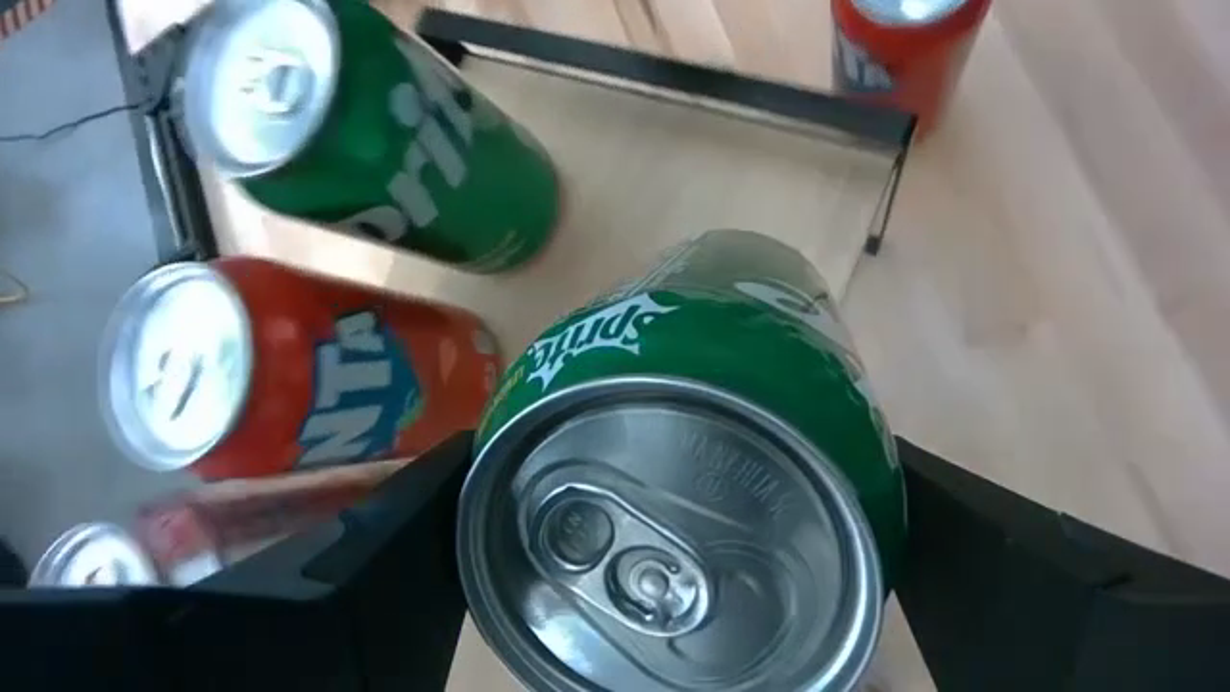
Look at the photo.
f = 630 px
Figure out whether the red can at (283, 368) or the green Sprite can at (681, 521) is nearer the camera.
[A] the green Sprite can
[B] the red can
A
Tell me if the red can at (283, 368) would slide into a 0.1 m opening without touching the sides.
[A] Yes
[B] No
A
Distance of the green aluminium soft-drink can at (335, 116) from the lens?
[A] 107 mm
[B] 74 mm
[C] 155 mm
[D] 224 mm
C
